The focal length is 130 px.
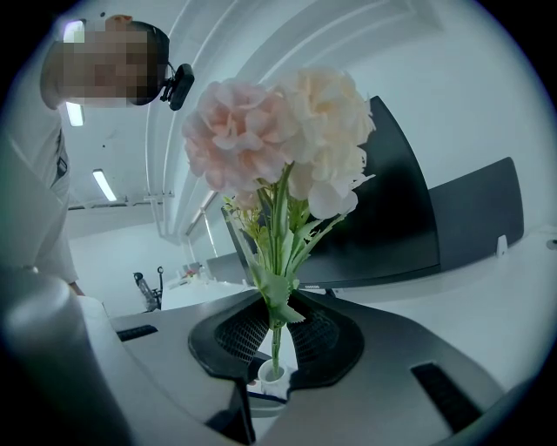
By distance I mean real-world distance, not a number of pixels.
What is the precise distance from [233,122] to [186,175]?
1640mm

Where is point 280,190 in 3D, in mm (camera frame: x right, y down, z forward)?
(1, -21, 82)

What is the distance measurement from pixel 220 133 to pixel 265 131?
2.5 centimetres

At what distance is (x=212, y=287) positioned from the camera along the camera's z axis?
3.337 feet

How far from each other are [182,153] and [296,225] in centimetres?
147.6

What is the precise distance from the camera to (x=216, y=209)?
1.487 m

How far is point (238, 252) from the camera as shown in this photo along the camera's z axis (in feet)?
1.715

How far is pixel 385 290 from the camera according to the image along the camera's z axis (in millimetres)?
309

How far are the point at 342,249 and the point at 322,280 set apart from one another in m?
0.109

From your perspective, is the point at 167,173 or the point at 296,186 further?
the point at 167,173

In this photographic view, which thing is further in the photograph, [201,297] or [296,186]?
[201,297]

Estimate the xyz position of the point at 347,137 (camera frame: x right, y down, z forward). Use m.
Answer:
(0.040, -0.050, 0.064)

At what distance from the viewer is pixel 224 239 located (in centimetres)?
145.2

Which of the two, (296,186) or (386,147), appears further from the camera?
(386,147)

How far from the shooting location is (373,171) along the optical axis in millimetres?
205

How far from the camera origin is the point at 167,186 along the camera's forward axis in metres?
1.276

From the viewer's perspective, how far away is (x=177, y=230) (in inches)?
104.60

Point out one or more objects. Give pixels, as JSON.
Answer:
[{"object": "flowers", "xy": [278, 138]}]
